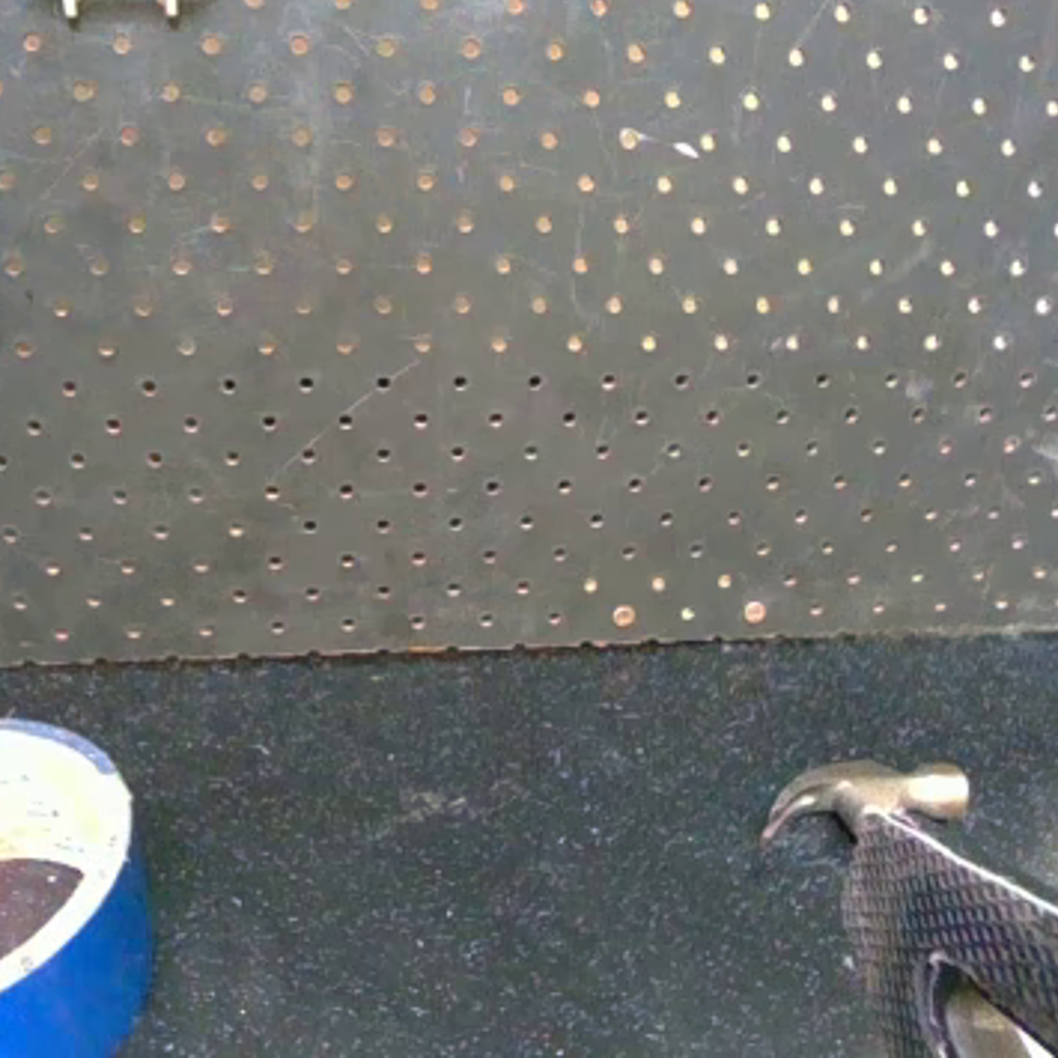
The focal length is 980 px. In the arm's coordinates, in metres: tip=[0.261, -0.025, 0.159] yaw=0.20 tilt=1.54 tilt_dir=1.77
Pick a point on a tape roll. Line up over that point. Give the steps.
Tape roll: pixel (13, 785)
Going straight down, the gripper lands: below the picture
Error right in the picture ≈ -0.106 m
Error up in the picture ≈ 0.121 m
Picture right, in the arm's axes = (cos(yaw), sin(yaw)) = (cos(0.20), sin(0.20)) = (0.980, 0.199)
Picture up, in the arm's axes = (-sin(yaw), cos(yaw)) = (-0.199, 0.980)
Move = error right × picture right + error up × picture up = -0.106 × (0.980, 0.199) + 0.121 × (-0.199, 0.980) = (-0.128, 0.097) m
Goal = tip + move = (0.261, -0.025) + (-0.128, 0.097) = (0.133, 0.072) m
Length of the move = √((-0.128)² + 0.097²) = 0.161 m
Already lined up (within 0.02 m)? 0.161 ≥ 0.02, so no
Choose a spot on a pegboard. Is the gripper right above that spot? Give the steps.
Pegboard: pixel (326, 317)
Going straight down, the gripper lands: below the picture
Error right in the picture ≈ -0.030 m
Error up in the picture ≈ 0.251 m
Picture right, in the arm's axes = (cos(yaw), sin(yaw)) = (cos(0.20), sin(0.20)) = (0.980, 0.199)
Picture up, in the arm's axes = (-sin(yaw), cos(yaw)) = (-0.199, 0.980)
Move = error right × picture right + error up × picture up = -0.030 × (0.980, 0.199) + 0.251 × (-0.199, 0.980) = (-0.079, 0.240) m
Goal = tip + move = (0.261, -0.025) + (-0.079, 0.240) = (0.182, 0.215) m
Length of the move = √((-0.079)² + 0.240²) = 0.253 m
Lined up (within 0.02 m)? 0.253 ≥ 0.02, so no
